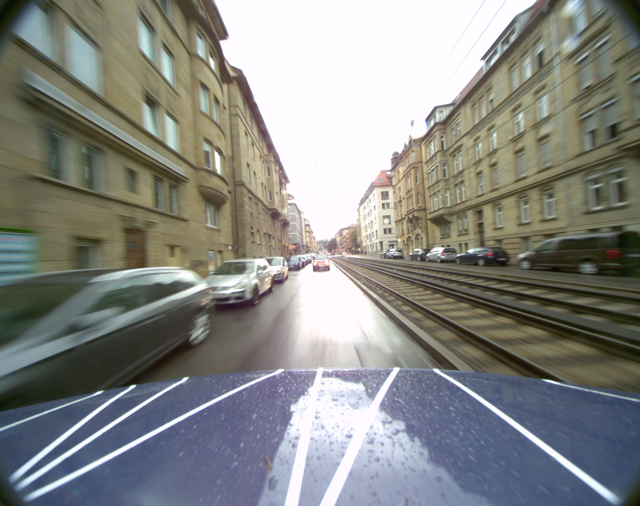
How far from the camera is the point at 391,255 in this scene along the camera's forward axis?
3796 cm

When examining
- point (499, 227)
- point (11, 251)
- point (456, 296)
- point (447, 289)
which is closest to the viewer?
point (11, 251)

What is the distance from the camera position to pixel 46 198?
550 cm

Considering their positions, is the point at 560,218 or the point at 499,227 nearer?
the point at 560,218

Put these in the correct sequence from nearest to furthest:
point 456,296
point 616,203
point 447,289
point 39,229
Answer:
point 39,229
point 456,296
point 447,289
point 616,203

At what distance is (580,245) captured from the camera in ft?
32.8

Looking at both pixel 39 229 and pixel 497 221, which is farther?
pixel 497 221

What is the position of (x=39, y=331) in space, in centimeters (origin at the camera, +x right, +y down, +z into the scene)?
(-357, 96, 285)

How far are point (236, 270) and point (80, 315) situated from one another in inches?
260

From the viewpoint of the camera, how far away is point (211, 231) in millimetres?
13863

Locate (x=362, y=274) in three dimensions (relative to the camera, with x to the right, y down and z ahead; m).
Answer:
(3.06, 1.41, 16.80)

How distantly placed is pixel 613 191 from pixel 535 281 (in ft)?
30.3

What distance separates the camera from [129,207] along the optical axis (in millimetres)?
7795

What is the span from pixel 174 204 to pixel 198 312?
8957 mm

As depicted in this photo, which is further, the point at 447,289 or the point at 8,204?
the point at 447,289

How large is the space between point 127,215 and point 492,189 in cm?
2683

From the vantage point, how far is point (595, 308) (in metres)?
5.47

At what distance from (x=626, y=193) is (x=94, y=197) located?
76.5 feet

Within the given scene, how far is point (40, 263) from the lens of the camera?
5296 millimetres

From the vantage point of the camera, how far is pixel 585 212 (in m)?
13.7

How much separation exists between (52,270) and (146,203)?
4.22 meters

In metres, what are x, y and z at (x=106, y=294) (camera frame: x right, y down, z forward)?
(-2.50, 0.46, 2.62)

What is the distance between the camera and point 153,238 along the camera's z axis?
354 inches
